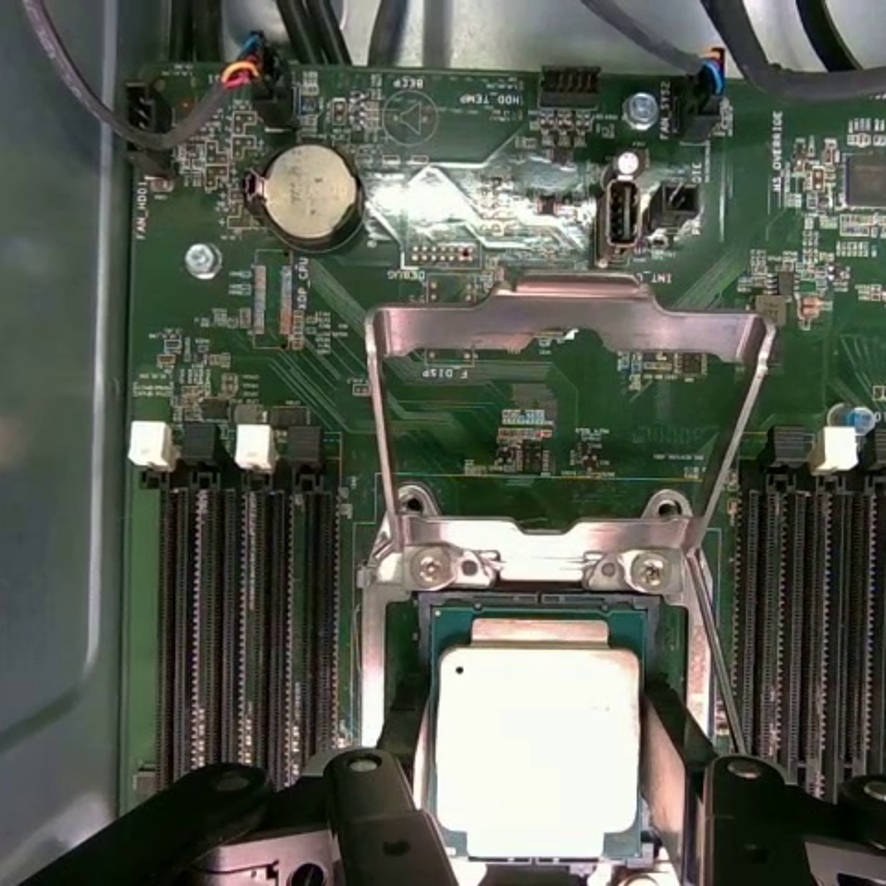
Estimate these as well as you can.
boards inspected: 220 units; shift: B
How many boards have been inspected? 220 units
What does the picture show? A robot's black grippers reach toward a processor in a socket on a green circuit board, with the metal retention frame raised and memory slots on both sides.
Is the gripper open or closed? It's open
Depth to the square metal-framed socket seen at 528,556, please. Approximately 15.7 centimeters.
From where this photo was taken, how far away is the green motherboard seen at 648,395? Approximately 16.2 centimeters.
I'm curious how wide the round coin battery seen at 312,194 is. About 2.2 centimeters, judging by the image.
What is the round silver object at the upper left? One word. Battery
